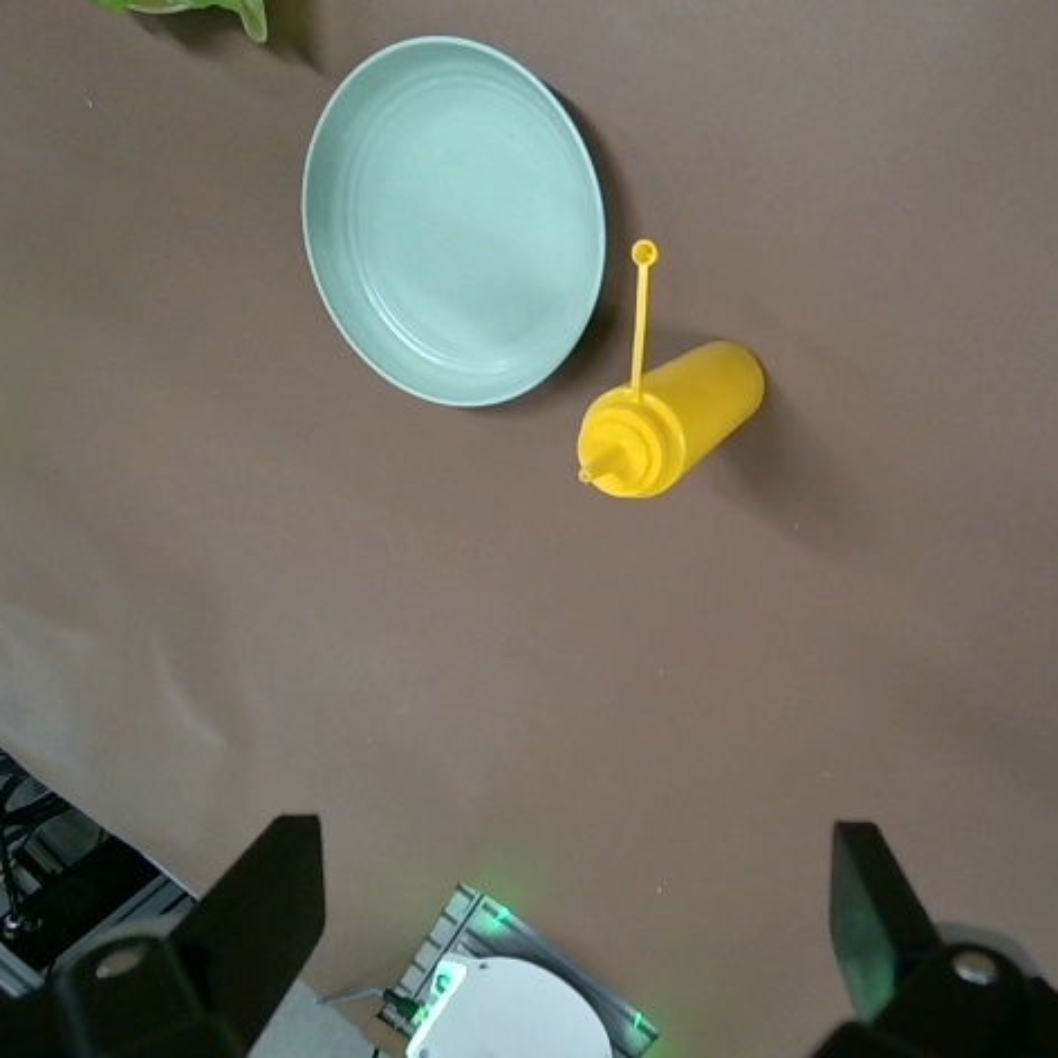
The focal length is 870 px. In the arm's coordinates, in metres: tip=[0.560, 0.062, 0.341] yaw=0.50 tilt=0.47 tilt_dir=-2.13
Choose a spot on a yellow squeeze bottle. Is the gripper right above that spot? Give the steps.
Yellow squeeze bottle: pixel (648, 429)
Spot straight below the gripper: (876, 436)
Error right in the image ≈ -0.068 m
Error up in the image ≈ 0.029 m
Image right, in the arm's axes = (cos(yaw), sin(yaw)) = (cos(0.50), sin(0.50)) = (0.878, 0.479)
Image up, in the arm's axes = (-sin(yaw), cos(yaw)) = (-0.479, 0.878)
Move = error right * image right + error up * image up = -0.068 * (0.878, 0.479) + 0.029 * (-0.479, 0.878) = (-0.074, -0.007) m
Goal = tip + move = (0.560, 0.062) + (-0.074, -0.007) = (0.486, 0.055) m
Length of the move = sqrt((-0.074)^2 + (-0.007)^2) = 0.074 m
Lined up (within 0.02 m)? 0.074 >= 0.02, so no
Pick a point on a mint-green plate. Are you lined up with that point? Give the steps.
Mint-green plate: pixel (453, 234)
Spot straight below the gripper: (876, 436)
Error right in the image ≈ -0.256 m
Error up in the image ≈ 0.102 m
Image right, in the arm's axes = (cos(yaw), sin(yaw)) = (cos(0.50), sin(0.50)) = (0.878, 0.479)
Image up, in the arm's axes = (-sin(yaw), cos(yaw)) = (-0.479, 0.878)
Move = error right * image right + error up * image up = -0.256 * (0.878, 0.479) + 0.102 * (-0.479, 0.878) = (-0.274, -0.033) m
Goal = tip + move = (0.560, 0.062) + (-0.274, -0.033) = (0.286, 0.029) m
Length of the move = sqrt((-0.274)^2 + (-0.033)^2) = 0.276 m
Lined up (within 0.02 m)? 0.276 >= 0.02, so no
